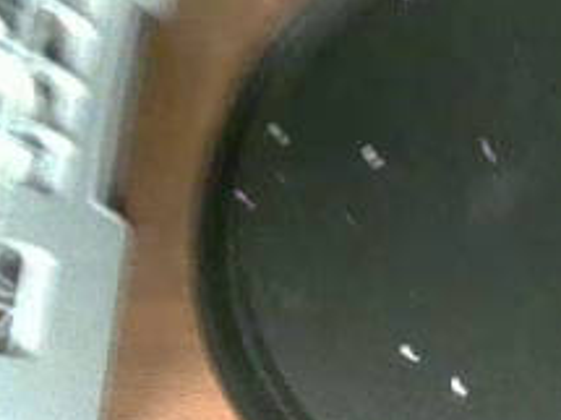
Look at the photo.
the spot at (280, 382) depth (from camera):
48.0 centimetres
range to the spot at (335, 136):
51.3 centimetres
depth of the spot at (387, 210):
47.9 centimetres
depth of the spot at (243, 277):
51.6 centimetres
